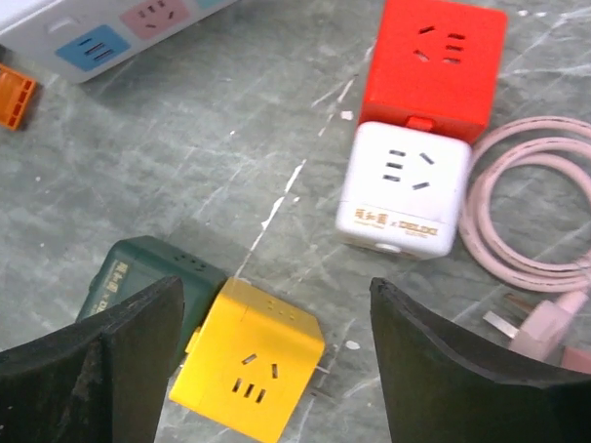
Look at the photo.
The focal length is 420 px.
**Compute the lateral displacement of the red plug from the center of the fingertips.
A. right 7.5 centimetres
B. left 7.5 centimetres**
A

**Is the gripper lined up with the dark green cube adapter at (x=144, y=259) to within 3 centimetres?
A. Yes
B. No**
B

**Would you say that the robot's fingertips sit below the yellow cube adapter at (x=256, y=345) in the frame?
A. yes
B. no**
B

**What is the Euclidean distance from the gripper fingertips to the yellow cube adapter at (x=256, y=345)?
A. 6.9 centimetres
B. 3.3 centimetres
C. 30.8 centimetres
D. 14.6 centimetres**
A

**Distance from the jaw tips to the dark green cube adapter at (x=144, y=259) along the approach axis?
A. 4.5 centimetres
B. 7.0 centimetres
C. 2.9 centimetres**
A

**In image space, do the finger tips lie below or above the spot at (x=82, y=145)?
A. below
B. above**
A

